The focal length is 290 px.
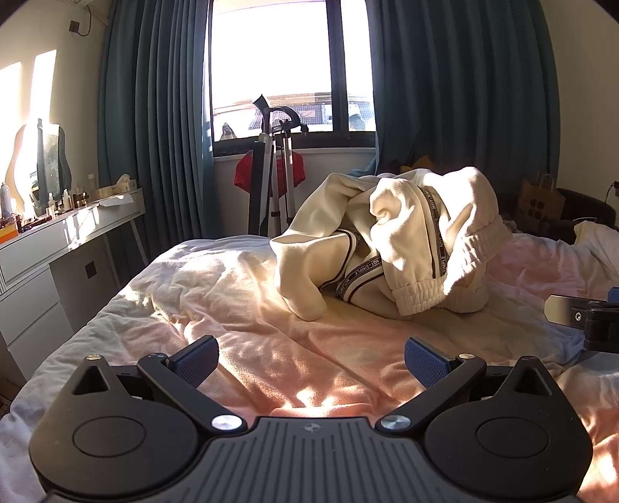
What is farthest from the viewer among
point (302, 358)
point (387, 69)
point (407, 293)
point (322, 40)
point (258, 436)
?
point (322, 40)

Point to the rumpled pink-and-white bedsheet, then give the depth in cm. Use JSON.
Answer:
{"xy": [240, 336], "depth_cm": 34.8}

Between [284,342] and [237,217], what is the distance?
1.531 meters

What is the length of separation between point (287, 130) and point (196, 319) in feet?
3.586

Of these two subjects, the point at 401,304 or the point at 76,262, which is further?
the point at 76,262

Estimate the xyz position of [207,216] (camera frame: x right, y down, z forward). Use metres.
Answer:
(-0.644, -0.312, 1.654)

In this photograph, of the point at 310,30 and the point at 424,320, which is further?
the point at 310,30

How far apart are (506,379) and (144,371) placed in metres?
0.116

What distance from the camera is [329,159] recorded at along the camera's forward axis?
1575 millimetres

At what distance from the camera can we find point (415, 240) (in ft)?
1.189

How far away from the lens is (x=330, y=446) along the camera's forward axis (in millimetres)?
51

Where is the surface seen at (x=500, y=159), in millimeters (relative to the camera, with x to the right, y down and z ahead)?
(1188, -688, 1451)

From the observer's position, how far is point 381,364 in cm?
30.7

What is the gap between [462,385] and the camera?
72 mm

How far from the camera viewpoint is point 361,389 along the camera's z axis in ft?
0.903

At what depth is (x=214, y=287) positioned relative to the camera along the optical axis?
454mm

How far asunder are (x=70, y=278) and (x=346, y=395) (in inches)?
73.31

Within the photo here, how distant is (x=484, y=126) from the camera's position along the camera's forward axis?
1.364 meters
